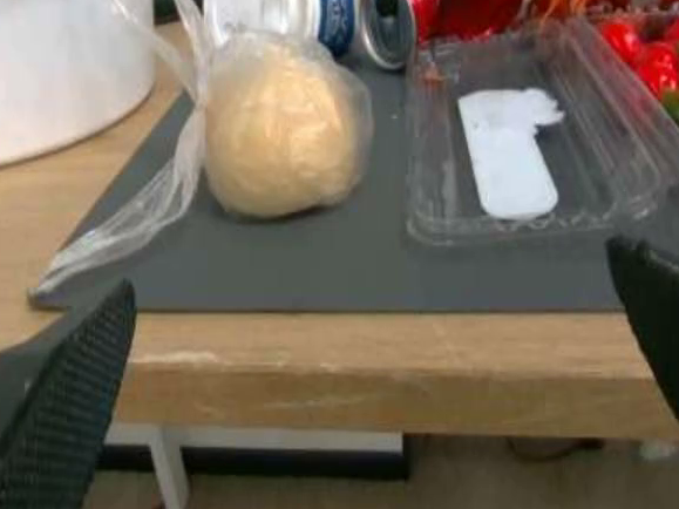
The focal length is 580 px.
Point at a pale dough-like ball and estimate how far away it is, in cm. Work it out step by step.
Pixel: (283, 120)
Edges: (207, 145), (356, 111)
Size in pixels = sqrt((356 - 207)**2 + (145 - 111)**2) = 153 px
Physical size ~ 7.3 cm
Depth = focal length * physical size / size in pixels = 580 * 7.3 / 153 = 27.7 cm
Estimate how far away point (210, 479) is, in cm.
118.5
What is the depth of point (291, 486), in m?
1.15
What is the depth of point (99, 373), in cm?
10.5
